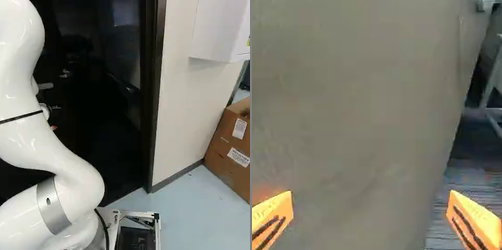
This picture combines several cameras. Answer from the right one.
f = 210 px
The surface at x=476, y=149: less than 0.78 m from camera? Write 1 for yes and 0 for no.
0
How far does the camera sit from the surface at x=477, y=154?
1.50 m
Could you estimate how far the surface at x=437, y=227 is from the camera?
1.04 m
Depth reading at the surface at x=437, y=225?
1.04 m
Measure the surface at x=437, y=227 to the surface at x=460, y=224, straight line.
1.01 m
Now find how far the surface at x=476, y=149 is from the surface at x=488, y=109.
0.46 m
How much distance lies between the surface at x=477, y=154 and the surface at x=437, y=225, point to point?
0.67 m
